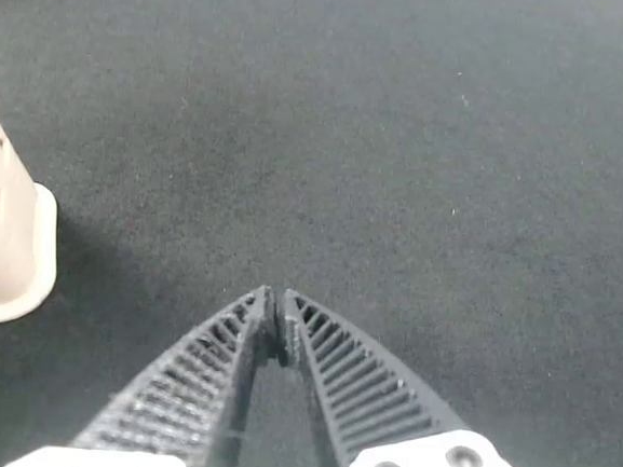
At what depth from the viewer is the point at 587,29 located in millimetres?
298

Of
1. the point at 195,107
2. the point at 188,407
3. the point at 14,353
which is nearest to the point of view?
the point at 188,407

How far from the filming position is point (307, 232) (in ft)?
0.714

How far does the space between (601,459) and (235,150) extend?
0.648 ft

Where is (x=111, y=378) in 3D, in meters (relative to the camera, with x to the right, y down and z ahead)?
(-0.073, 0.053, 0.181)

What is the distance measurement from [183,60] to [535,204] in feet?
0.665

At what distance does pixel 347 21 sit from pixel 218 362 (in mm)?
256

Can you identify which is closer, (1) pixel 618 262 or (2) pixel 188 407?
(2) pixel 188 407

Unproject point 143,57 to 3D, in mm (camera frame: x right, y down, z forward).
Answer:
(-96, -100, 282)

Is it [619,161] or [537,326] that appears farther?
[619,161]

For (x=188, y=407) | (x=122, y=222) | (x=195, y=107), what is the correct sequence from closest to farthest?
(x=188, y=407) < (x=122, y=222) < (x=195, y=107)

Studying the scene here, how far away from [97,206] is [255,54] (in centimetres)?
12.7

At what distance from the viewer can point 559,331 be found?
0.194m

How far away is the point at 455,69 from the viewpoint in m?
0.277

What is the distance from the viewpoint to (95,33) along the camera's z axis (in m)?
0.293

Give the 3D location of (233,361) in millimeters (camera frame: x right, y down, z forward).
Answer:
(-17, 28, 106)

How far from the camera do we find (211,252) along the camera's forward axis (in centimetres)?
21.1

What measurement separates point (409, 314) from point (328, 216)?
2.26 inches

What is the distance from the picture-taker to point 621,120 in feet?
0.840

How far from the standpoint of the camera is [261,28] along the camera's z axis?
0.977ft

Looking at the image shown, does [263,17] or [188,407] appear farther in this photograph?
[263,17]

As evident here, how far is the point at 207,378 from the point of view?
0.101 m

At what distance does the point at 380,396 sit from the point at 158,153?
0.603ft
